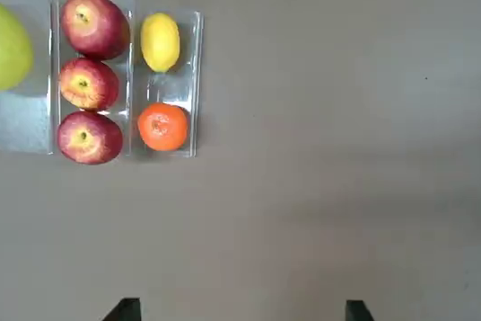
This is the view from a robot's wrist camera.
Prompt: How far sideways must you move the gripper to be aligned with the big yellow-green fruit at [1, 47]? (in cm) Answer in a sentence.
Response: Lining my fingers up with the big yellow-green fruit at [1, 47] takes a sideways move of 29.0 cm left.

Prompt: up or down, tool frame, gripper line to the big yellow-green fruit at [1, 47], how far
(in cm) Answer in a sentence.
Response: Viewed through the wrist-mounted camera, the big yellow-green fruit at [1, 47] is displaced vertically from the gripper's boresight by 18.2 cm up.

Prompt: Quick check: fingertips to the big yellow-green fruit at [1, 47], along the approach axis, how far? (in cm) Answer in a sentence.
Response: In the pointing direction, the distance still to close between the jaws and the big yellow-green fruit at [1, 47] is 25.1 cm.

